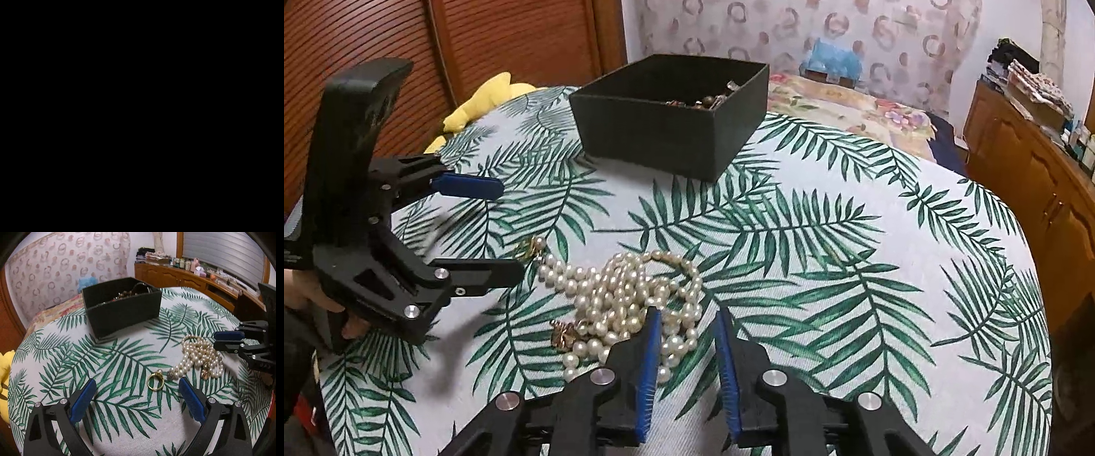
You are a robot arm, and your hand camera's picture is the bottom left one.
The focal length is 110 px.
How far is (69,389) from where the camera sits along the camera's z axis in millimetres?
112

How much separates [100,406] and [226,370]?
19.2 cm

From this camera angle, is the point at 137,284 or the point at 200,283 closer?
the point at 137,284

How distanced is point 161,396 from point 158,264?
5.884ft

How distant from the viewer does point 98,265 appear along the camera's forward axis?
1.341 m

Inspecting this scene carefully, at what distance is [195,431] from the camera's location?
80 mm

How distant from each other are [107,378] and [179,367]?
93 millimetres

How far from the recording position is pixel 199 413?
0.197 feet

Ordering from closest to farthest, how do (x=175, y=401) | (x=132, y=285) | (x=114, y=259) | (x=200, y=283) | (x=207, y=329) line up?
(x=175, y=401)
(x=207, y=329)
(x=132, y=285)
(x=200, y=283)
(x=114, y=259)

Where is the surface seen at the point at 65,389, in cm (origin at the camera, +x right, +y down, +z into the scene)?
(-9.8, 5.4, 11.1)

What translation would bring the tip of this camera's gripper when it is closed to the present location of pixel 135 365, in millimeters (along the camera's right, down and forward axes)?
(-4, -14, 6)

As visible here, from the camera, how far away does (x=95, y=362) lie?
13.9 centimetres

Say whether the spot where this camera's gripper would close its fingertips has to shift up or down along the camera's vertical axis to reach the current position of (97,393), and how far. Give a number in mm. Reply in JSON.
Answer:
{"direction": "down", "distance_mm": 18}

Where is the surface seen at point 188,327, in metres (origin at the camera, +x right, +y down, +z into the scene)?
(0.097, -0.043, 0.187)

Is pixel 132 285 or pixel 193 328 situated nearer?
pixel 193 328

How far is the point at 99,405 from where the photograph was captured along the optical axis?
10.3 centimetres

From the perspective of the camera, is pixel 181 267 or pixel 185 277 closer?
pixel 185 277

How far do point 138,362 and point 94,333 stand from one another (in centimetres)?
8.3

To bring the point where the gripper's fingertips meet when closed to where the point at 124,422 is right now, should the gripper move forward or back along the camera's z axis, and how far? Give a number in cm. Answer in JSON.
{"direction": "back", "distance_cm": 3.7}

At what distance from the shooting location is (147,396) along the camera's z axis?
112mm

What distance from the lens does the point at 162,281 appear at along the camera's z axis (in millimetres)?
1343

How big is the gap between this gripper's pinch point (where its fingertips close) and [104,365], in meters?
0.047

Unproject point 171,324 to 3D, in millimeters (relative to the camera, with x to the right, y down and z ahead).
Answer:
(63, -46, 189)

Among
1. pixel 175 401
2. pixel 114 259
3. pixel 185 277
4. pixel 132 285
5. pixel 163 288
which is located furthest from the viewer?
pixel 114 259

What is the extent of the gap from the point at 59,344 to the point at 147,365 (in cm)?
16.3

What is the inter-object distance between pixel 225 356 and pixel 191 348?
8.2 cm

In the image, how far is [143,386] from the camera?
0.120 metres
